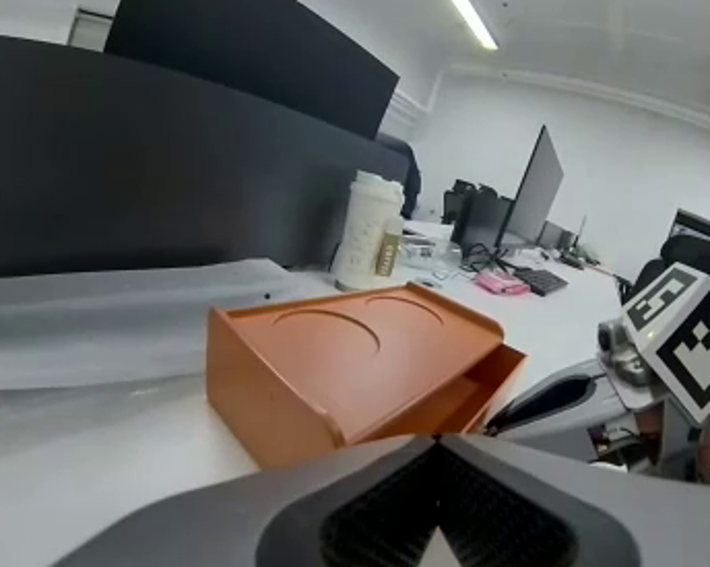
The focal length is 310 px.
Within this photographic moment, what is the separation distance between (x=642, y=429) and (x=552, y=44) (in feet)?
16.17

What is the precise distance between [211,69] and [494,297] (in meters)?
0.76

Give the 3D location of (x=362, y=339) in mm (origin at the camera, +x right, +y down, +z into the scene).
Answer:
(5, 45, 254)

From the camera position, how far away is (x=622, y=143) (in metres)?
2.66

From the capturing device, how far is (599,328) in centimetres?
19.4

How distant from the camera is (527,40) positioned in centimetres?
308.6

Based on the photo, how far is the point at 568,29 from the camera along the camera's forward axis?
8.196ft

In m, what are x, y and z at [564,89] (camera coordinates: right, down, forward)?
(2.512, -2.501, 2.911)

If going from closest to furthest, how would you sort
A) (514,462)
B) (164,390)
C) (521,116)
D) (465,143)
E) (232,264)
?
(514,462), (164,390), (232,264), (521,116), (465,143)

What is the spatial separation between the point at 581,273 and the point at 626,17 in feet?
10.15

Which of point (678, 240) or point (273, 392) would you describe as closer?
point (273, 392)

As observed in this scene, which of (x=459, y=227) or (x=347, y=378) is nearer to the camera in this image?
(x=347, y=378)

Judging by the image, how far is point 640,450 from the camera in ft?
0.47

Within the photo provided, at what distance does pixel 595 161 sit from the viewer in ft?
9.60

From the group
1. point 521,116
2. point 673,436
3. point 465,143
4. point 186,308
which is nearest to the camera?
point 673,436

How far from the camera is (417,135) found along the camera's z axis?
14.944 ft

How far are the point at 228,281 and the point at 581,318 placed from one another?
0.84m

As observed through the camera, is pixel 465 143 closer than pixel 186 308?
No

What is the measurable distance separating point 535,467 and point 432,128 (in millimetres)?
5078

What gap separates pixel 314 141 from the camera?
475 mm

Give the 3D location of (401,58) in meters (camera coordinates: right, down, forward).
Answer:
(0.508, -3.173, 3.771)

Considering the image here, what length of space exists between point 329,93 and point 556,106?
4104 mm

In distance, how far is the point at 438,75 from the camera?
412.9cm
